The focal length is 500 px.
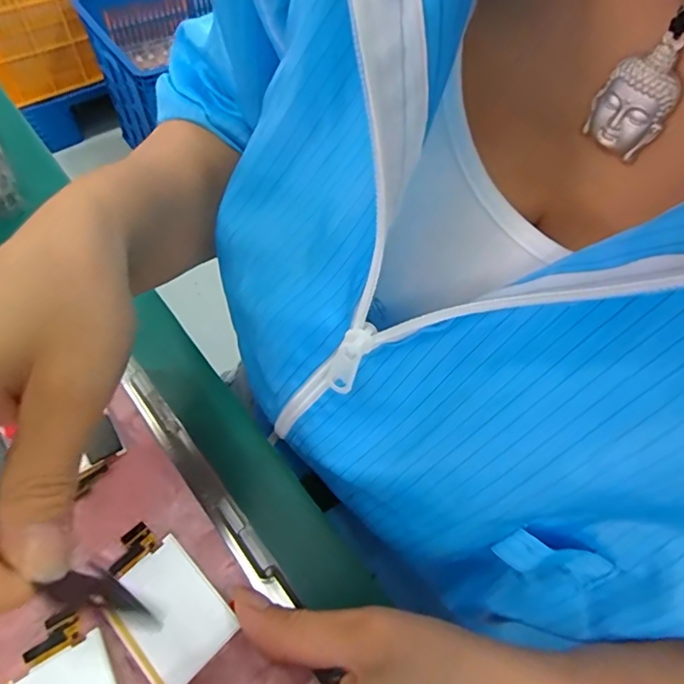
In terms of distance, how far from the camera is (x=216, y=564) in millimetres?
204

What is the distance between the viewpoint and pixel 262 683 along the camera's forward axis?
183 millimetres

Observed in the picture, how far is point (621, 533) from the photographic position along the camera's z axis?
0.18 m

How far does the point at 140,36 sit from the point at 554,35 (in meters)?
1.56

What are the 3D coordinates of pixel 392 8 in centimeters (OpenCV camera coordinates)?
(1.2, -8.1, 12.2)

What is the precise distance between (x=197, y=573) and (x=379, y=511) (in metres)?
0.08

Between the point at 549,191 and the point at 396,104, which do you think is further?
the point at 549,191

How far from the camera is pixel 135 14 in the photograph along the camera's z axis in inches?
53.29

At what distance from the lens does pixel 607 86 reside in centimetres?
15.0

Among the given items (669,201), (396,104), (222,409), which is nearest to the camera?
(396,104)

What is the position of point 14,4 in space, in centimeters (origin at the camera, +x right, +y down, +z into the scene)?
(-80.0, -82.4, 121.5)

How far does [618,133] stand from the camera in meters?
0.15

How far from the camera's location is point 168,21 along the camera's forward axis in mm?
1429

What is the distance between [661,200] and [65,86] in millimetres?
1659

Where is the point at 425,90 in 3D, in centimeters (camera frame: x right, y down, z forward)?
(2.2, -6.6, 13.1)

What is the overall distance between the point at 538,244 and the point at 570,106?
0.152 ft

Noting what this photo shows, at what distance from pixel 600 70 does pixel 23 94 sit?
1.61 metres

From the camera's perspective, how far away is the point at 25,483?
0.454 ft

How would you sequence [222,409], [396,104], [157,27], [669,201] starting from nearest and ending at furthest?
1. [396,104]
2. [669,201]
3. [222,409]
4. [157,27]

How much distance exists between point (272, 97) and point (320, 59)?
0.081 ft

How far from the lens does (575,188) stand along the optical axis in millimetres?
173

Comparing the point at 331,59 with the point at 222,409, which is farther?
the point at 222,409

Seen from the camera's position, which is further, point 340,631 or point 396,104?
point 340,631
